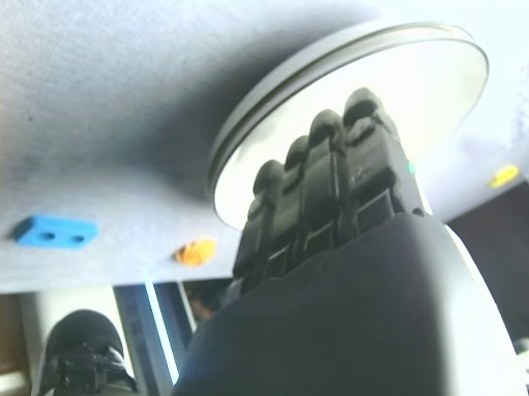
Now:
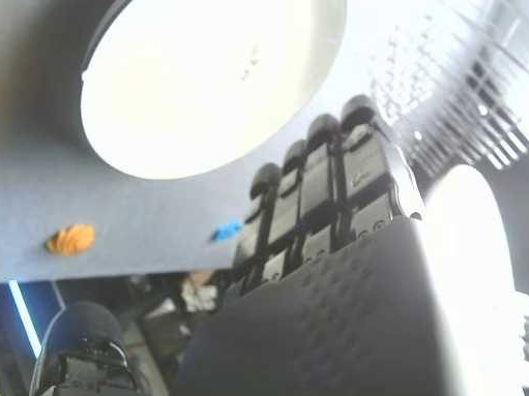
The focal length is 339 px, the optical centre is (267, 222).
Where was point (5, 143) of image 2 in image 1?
[147, 184]
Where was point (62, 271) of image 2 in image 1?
[187, 274]
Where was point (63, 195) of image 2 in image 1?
[191, 219]
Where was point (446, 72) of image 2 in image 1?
out of view
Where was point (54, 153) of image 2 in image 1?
[185, 188]
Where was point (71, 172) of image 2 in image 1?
[199, 201]
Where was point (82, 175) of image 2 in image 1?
[207, 202]
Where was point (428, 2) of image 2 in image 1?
out of view
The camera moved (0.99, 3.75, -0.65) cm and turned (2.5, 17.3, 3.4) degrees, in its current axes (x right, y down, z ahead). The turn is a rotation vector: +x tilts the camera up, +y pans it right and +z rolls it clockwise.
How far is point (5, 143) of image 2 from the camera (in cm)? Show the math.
Match in image 1: (147, 184)
Lens distortion: small
Without the rotation = (147, 184) rotated by (-2.5, -17.3, -3.4) degrees = (12, 205)
Parallax in y = 205 - 143 = 62 px
Pixels from centre = 205 - 222 = -17 px
Depth = (focal length * move down - pixels from centre * move ahead) / parallax = (339 * 3.75 - (-17) * (-0.65)) / 62 = (1271.25 - 11.05) / 62 = 1260.2 / 62 = 20.3 cm
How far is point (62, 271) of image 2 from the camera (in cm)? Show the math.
Match in image 1: (187, 274)
Lens distortion: small
Without the rotation = (187, 274) rotated by (-2.5, -17.3, -3.4) degrees = (70, 306)
Parallax in y = 306 - 271 = 35 px
Pixels from centre = 306 - 222 = 84 px
Depth = (focal length * move down - pixels from centre * move ahead) / parallax = (339 * 3.75 - 84 * (-0.65)) / 35 = (1271.25 - (-54.6)) / 35 = 1325.85 / 35 = 37.9 cm
